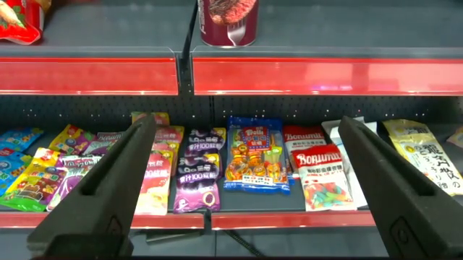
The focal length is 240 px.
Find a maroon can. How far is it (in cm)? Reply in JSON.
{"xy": [227, 15], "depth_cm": 23.5}
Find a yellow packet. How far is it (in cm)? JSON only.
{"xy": [399, 126], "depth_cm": 73.6}
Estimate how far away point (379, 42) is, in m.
0.280
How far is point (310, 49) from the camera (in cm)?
25.4
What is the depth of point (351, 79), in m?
0.260
